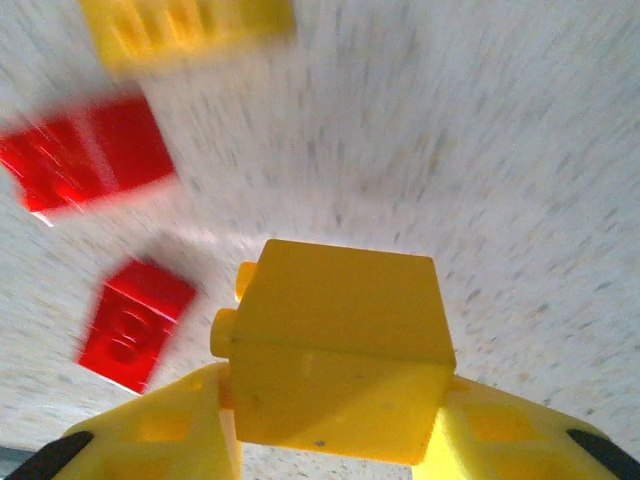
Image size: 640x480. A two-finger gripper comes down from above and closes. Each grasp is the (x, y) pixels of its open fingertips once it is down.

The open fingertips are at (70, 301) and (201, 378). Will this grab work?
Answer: Yes

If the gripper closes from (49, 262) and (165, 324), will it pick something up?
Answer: No

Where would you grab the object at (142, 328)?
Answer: [[89, 285], [203, 345]]

